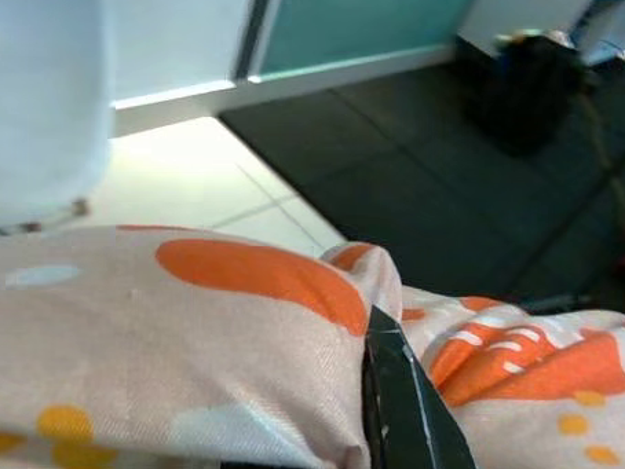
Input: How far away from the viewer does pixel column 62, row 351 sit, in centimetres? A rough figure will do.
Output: 6 centimetres.
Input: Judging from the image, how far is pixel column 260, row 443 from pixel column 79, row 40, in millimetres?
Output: 896 millimetres.
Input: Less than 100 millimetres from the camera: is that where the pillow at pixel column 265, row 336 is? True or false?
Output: True.
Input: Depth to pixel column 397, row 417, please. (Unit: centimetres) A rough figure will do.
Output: 7 centimetres.
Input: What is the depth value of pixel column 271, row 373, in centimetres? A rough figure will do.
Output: 6 centimetres.
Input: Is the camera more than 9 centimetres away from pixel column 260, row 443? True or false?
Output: False.
